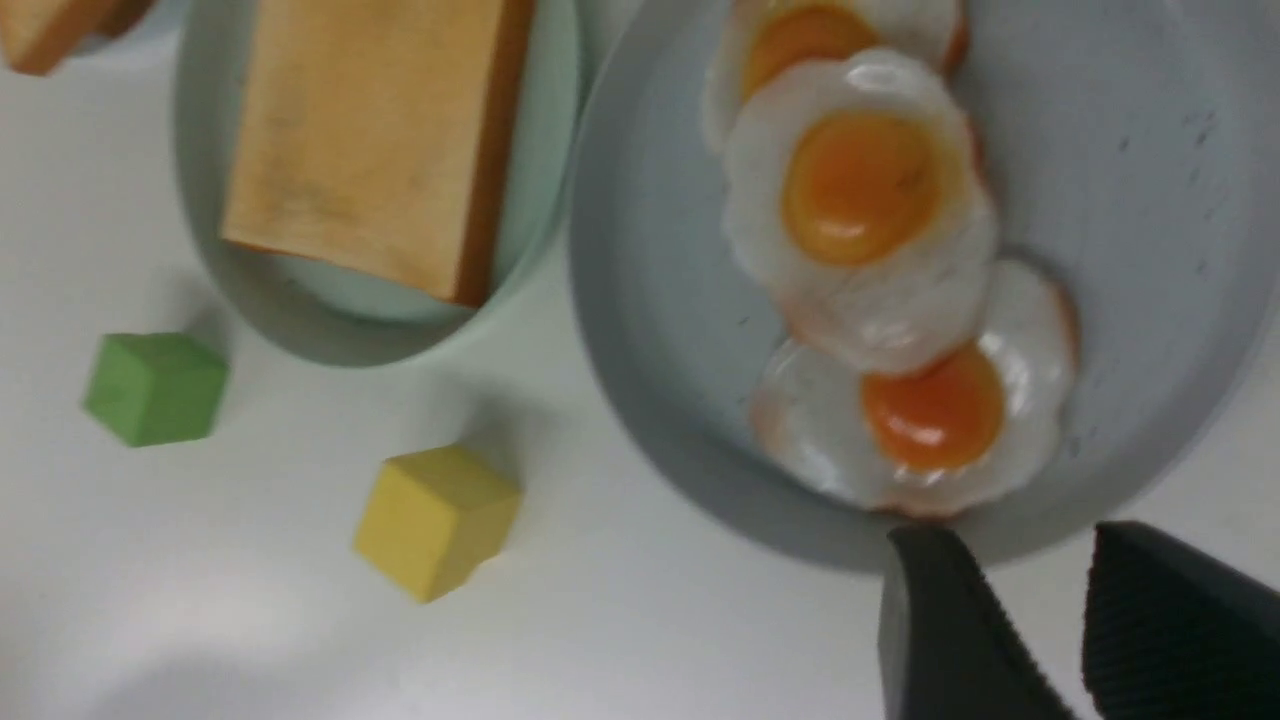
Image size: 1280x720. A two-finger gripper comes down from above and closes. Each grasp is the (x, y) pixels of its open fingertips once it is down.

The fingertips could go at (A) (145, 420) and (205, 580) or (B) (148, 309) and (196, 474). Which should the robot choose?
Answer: B

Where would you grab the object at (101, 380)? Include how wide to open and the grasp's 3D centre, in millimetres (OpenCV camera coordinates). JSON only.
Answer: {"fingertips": [[134, 324], [220, 456]], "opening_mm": 76, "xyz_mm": [-203, 5, 384]}

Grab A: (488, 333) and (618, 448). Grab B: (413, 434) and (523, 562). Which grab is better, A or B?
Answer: B

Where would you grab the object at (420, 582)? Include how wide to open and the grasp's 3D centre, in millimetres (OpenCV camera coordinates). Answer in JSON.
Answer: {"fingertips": [[420, 446], [515, 549]], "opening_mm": 53, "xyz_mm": [-67, 42, 317]}

